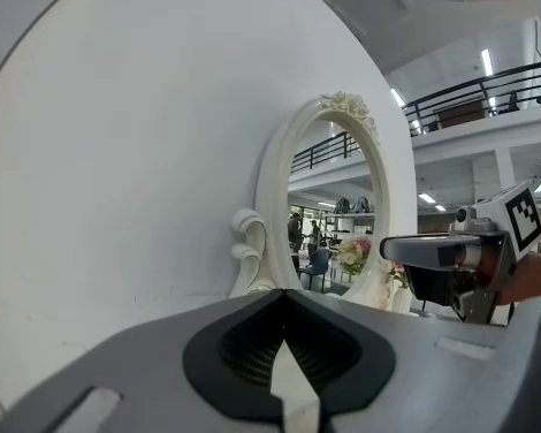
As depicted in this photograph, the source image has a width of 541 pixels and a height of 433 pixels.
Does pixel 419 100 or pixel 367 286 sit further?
pixel 419 100

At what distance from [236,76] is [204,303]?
506 mm

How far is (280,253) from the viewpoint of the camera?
32.5 centimetres

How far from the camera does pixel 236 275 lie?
0.346m

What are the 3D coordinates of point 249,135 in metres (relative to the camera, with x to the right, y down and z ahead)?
(-0.048, -0.179, 0.359)

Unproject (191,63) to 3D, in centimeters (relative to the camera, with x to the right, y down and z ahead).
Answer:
(-18.0, -33.5, 29.1)

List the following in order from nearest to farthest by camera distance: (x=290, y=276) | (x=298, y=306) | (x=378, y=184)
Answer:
1. (x=298, y=306)
2. (x=290, y=276)
3. (x=378, y=184)

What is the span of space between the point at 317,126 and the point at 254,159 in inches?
8.97

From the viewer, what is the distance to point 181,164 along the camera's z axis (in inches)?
11.69

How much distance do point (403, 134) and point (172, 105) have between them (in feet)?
3.963

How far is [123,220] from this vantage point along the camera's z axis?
0.829ft

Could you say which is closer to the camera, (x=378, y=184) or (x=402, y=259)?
(x=402, y=259)

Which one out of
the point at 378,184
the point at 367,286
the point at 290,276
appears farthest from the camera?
the point at 378,184

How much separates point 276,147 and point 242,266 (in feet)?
0.804

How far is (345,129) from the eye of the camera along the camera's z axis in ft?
1.684

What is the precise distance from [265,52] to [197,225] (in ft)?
1.625

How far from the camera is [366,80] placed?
2.144 ft

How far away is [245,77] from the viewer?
0.351 metres

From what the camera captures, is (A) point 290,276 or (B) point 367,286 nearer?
(A) point 290,276

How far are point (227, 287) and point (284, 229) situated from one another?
0.543 ft

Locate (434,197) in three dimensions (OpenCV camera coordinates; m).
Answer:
(4.294, -0.465, 3.467)

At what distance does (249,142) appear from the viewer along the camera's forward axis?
1.178 feet

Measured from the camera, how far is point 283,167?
33.3 cm
